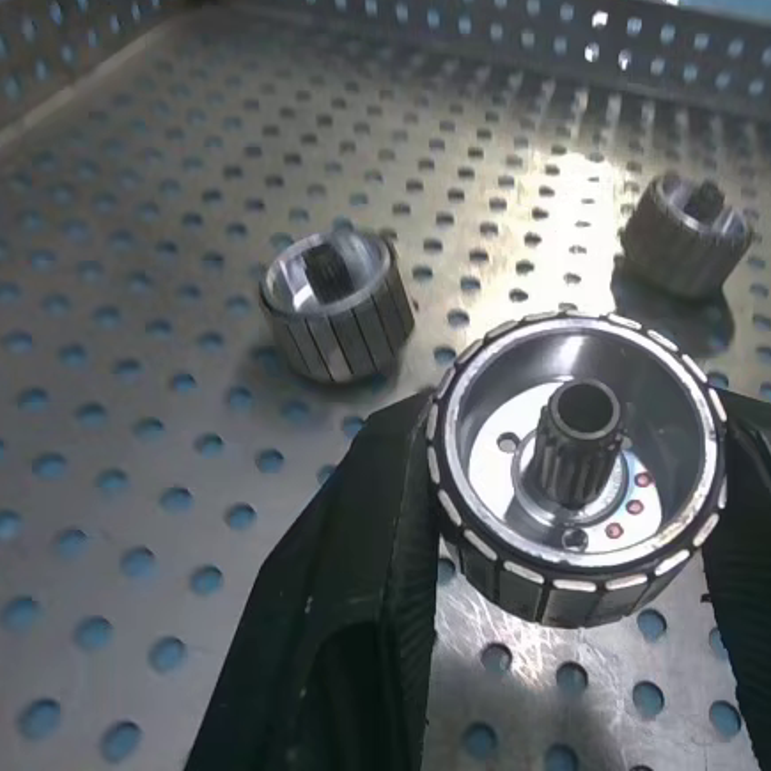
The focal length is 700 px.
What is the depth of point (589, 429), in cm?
9.3
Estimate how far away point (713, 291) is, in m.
0.226
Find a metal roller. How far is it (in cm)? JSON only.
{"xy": [334, 296], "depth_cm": 18.8}
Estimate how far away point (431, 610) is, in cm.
8.6
